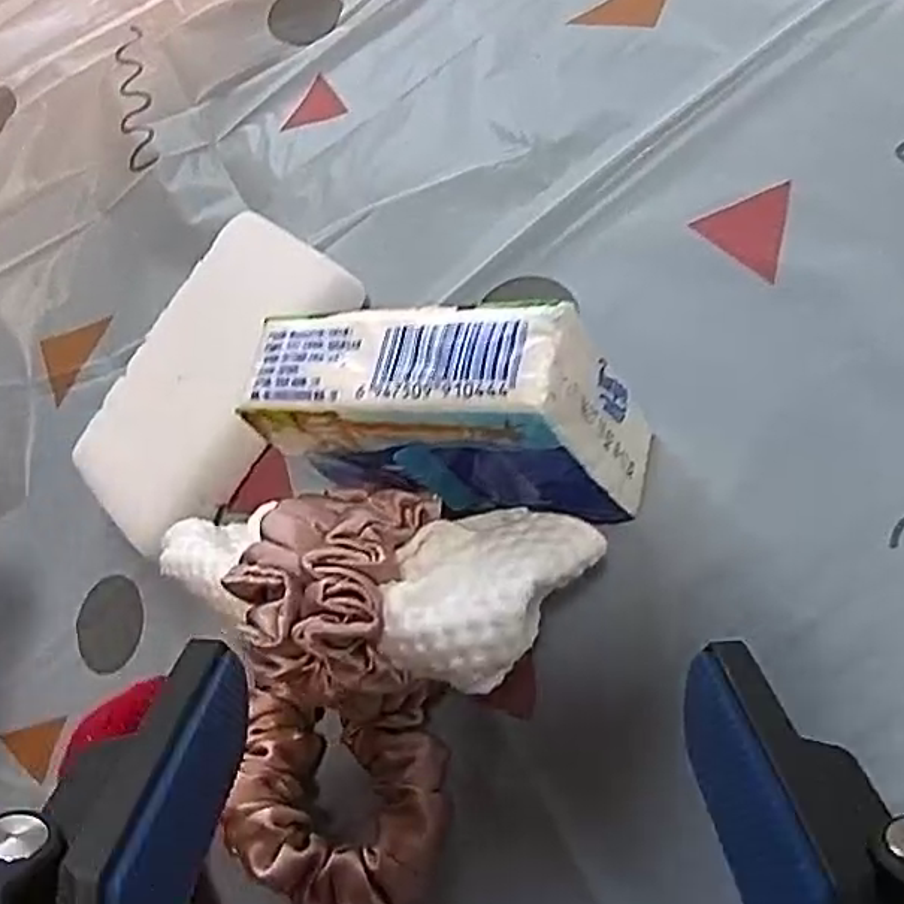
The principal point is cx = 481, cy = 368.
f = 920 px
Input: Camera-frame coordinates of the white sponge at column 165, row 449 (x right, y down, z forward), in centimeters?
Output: (-8.5, 1.1, 25.3)
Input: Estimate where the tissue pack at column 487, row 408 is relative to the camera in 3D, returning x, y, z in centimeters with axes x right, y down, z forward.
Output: (0.4, 0.0, 16.3)
